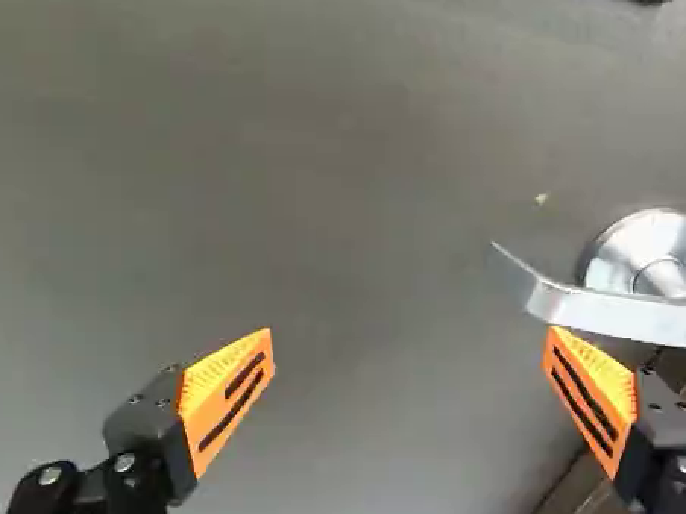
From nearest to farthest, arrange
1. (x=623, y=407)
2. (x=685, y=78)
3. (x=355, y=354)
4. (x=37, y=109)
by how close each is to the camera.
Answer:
1. (x=623, y=407)
2. (x=685, y=78)
3. (x=37, y=109)
4. (x=355, y=354)

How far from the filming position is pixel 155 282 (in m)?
0.284

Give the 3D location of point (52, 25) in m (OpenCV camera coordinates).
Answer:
(-0.152, -0.123, 0.212)

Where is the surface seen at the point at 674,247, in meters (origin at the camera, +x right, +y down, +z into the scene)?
(0.220, -0.006, 0.207)

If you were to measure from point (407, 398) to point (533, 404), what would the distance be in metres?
0.116

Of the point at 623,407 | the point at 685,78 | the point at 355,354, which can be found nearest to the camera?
the point at 623,407

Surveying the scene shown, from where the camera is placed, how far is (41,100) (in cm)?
23.2

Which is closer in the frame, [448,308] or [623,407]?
[623,407]

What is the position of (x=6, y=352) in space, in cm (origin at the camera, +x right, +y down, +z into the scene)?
(-27.2, 7.8, 33.6)

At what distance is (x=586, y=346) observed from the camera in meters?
0.141

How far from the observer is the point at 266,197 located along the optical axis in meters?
0.242

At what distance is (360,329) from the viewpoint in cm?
28.4

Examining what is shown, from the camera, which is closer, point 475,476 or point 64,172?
point 64,172

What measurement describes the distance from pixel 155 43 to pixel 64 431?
36.4 centimetres

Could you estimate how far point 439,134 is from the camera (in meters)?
0.208

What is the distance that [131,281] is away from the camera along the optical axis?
286 millimetres

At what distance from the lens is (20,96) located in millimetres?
233

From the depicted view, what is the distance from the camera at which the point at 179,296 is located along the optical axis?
0.288 meters

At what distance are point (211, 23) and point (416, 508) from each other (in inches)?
18.99

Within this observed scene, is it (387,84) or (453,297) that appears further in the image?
(453,297)

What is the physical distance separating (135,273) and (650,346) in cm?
40.5

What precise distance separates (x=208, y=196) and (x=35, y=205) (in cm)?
11.6

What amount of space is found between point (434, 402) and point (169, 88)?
11.94 inches
